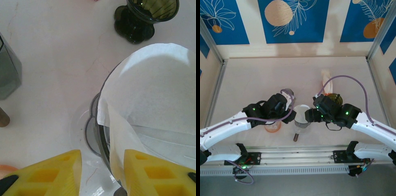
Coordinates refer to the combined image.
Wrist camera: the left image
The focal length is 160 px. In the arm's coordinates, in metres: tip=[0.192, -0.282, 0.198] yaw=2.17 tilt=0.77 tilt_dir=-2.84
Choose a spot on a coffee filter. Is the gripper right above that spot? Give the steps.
Coffee filter: at (165, 90)
Going straight down, the gripper lands at: (72, 149)
Gap right in the picture ~ 0.060 m
Gap up in the picture ~ 0.051 m
Picture right, in the arm's axes = (cos(yaw), sin(yaw)) = (cos(2.17), sin(2.17)) = (-0.564, 0.826)
Picture up, in the arm's axes = (-sin(yaw), cos(yaw)) = (-0.826, -0.564)
Move = gap right * picture right + gap up * picture up = 0.060 * (-0.564, 0.826) + 0.051 * (-0.826, -0.564) = (-0.076, 0.021) m
New position = tip + move = (0.192, -0.282) + (-0.076, 0.021) = (0.116, -0.261) m
Length of the move = sqrt((-0.076)**2 + 0.021**2) = 0.079 m
Lined up (within 0.02 m)? 0.079 >= 0.02, so no
